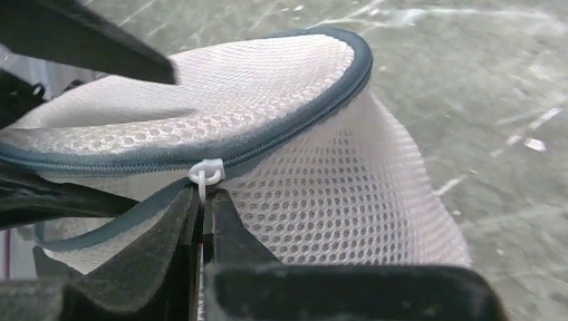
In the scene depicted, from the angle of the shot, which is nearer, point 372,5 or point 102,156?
point 102,156

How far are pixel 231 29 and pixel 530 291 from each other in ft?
0.983

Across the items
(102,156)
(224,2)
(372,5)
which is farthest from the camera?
(224,2)

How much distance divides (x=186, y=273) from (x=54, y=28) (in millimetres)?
107

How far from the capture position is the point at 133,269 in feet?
0.271

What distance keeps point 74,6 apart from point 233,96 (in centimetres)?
5.9

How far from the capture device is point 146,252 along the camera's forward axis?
0.301 feet

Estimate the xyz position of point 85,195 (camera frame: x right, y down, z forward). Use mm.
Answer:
(-61, 11, 142)

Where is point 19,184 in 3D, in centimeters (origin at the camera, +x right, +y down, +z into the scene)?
(-7.7, 0.7, 13.2)

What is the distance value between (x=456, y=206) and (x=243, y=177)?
17.6 cm

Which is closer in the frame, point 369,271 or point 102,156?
point 369,271

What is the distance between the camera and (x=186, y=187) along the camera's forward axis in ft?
0.454

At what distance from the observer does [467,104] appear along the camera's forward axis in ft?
0.979

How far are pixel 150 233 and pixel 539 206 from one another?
0.732 feet

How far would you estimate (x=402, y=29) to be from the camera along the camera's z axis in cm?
33.7

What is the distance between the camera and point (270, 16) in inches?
15.97

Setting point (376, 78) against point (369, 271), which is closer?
point (369, 271)

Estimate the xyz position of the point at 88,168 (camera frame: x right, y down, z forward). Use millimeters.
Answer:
(-56, 2, 132)

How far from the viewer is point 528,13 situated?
11.77 inches

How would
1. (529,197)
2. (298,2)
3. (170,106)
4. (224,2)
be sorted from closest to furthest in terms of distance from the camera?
(170,106)
(529,197)
(298,2)
(224,2)

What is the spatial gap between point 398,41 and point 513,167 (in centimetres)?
11.3

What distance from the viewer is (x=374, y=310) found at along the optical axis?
3.4 centimetres

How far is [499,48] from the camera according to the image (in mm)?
301
